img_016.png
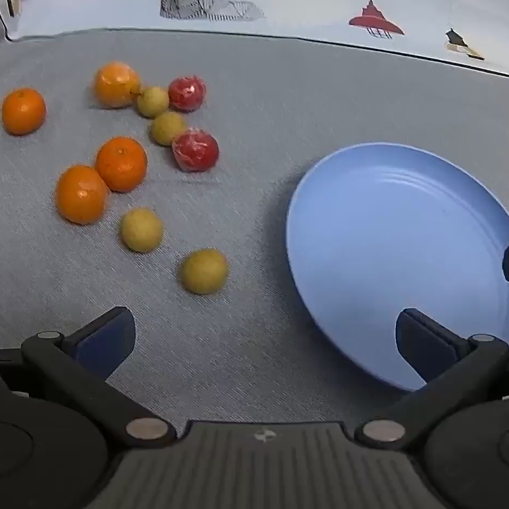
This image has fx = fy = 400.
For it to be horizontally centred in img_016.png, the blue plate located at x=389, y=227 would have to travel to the left.
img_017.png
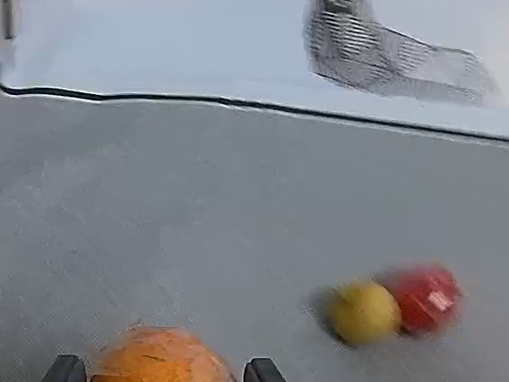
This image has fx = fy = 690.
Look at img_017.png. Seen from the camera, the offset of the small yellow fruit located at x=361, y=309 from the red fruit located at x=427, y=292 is 31 millimetres to the left, 5 millimetres down and 4 millimetres back.
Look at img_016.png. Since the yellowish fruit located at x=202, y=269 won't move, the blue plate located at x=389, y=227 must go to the left in the image to meet it.
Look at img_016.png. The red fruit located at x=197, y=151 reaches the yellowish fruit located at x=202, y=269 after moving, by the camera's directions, 13 millimetres to the right, 76 millimetres down and 51 millimetres back.
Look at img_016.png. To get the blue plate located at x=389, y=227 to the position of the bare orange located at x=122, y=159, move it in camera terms 187 millimetres to the left, 46 millimetres up and 35 millimetres back.
